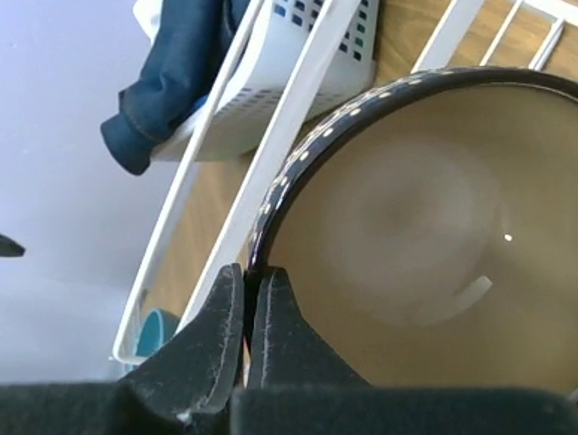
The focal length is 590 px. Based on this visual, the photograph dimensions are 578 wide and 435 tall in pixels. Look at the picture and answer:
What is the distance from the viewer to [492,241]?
177 millimetres

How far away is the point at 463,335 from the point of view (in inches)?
7.14

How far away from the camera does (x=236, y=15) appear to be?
0.413 m

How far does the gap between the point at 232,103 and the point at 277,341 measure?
0.301 metres

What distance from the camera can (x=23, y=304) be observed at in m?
0.902

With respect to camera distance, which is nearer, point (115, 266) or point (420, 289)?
point (420, 289)

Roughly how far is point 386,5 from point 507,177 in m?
0.295

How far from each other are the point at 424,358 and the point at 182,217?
64.3 cm

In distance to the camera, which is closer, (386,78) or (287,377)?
(287,377)

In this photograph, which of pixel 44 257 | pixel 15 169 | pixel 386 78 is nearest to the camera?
pixel 386 78

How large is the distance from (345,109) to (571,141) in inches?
2.42

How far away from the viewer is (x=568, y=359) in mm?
175

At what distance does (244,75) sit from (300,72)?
95 mm

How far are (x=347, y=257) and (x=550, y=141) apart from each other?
6.3 cm

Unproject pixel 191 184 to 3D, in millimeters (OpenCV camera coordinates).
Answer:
(-133, -45, 801)

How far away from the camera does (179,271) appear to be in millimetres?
750

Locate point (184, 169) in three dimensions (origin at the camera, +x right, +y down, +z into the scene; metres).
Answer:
(-0.048, -0.022, 0.267)

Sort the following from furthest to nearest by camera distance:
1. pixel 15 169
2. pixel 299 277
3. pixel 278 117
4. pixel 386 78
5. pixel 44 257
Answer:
pixel 44 257, pixel 15 169, pixel 386 78, pixel 278 117, pixel 299 277

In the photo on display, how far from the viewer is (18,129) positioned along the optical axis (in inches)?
28.92

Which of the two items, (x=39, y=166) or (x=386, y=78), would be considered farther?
(x=39, y=166)

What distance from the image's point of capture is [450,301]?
182 millimetres

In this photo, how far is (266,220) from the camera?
0.445ft

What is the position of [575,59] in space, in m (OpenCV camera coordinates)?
(0.129, -0.071, 0.261)
